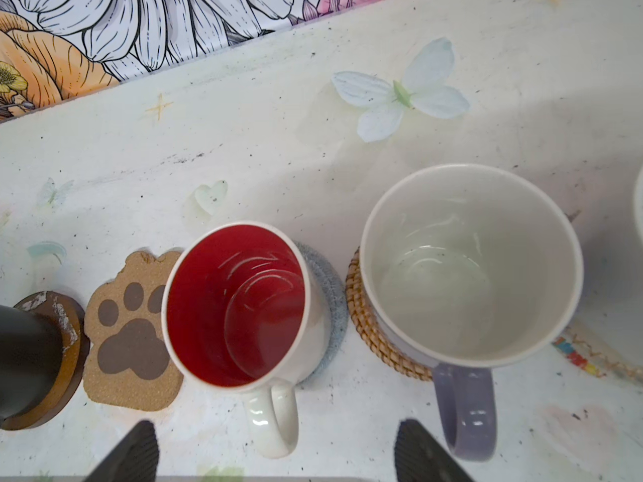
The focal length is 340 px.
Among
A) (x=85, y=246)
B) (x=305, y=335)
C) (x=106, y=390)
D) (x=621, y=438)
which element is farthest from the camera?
(x=85, y=246)

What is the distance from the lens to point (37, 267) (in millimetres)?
304

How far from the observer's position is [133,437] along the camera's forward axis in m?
0.079

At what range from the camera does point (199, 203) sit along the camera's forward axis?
299 millimetres

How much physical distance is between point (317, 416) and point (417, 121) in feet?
0.745

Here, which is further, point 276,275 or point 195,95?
point 195,95

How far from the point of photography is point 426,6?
0.333 meters

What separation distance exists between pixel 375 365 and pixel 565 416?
105 mm

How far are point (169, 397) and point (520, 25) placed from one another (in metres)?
0.398

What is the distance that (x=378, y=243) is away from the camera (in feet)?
0.617

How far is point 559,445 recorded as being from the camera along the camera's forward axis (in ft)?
0.680

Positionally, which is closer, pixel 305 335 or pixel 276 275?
pixel 305 335

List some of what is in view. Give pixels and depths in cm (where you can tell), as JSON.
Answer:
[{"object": "tan woven coaster", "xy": [367, 334], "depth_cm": 23.7}, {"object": "red-inside cup", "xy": [236, 303], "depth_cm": 24.6}, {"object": "grey-blue coaster", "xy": [331, 303]}, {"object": "pale coaster", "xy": [602, 363], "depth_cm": 21.2}, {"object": "lavender cup", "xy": [466, 261], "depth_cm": 23.4}]

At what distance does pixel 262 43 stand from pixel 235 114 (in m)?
0.085

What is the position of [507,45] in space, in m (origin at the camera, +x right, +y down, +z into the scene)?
(0.150, -0.151, 0.304)

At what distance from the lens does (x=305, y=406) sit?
22.9 centimetres

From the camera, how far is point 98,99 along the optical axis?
0.372 meters

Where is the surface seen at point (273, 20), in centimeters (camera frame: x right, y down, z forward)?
(-5.6, -23.0, 37.4)
